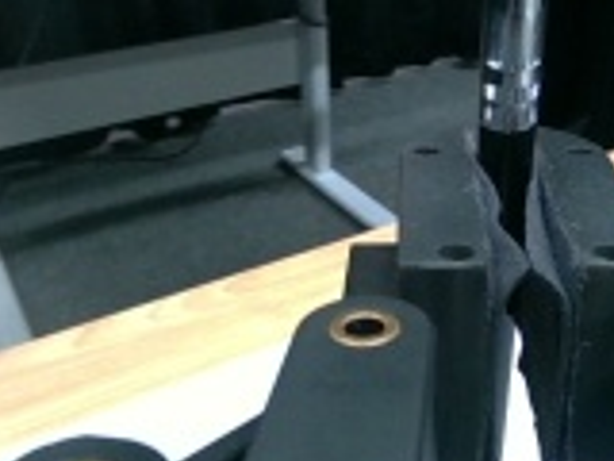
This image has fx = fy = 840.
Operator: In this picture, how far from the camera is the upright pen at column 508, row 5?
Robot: Approximately 101 mm.
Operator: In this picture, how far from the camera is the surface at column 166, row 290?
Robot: Approximately 1648 mm.
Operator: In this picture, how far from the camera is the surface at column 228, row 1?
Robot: Approximately 1963 mm.
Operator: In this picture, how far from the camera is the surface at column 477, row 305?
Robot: Approximately 83 mm.
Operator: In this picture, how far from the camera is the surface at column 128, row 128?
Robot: Approximately 2214 mm.
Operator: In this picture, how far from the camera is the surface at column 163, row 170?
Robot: Approximately 2094 mm.
